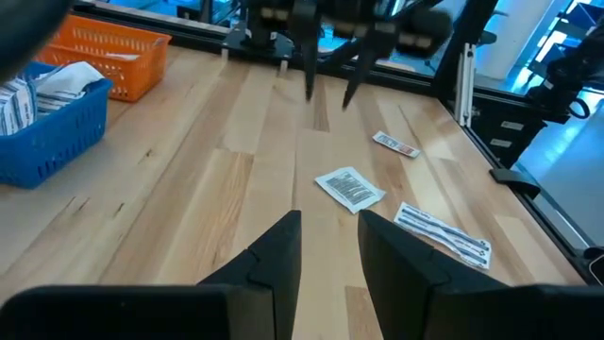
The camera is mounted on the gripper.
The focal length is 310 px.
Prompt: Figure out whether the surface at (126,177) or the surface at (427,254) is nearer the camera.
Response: surface at (427,254)

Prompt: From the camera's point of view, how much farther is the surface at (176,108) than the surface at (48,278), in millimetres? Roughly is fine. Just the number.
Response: 199

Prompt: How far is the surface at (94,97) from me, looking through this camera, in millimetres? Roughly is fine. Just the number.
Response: 277

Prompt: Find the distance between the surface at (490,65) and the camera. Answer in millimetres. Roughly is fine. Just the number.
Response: 3664

